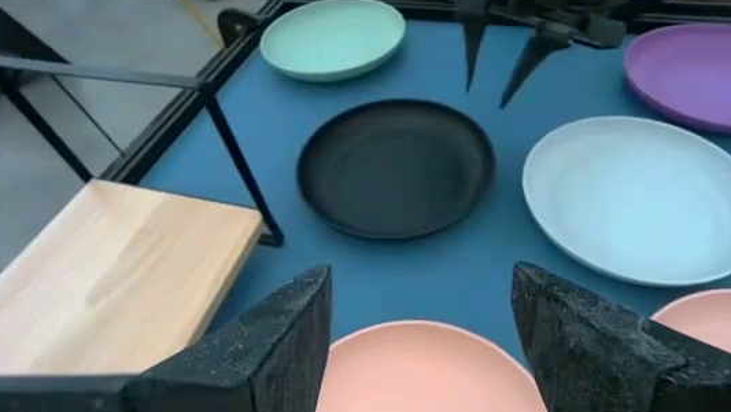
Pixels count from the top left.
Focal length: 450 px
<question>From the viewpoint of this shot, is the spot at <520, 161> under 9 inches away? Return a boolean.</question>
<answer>False</answer>
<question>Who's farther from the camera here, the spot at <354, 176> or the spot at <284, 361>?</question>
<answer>spot at <354, 176></answer>
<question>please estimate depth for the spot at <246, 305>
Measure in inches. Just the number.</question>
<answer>14.9</answer>
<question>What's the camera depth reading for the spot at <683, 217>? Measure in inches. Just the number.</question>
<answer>14.8</answer>
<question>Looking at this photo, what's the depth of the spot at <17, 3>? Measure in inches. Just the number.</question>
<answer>123.4</answer>
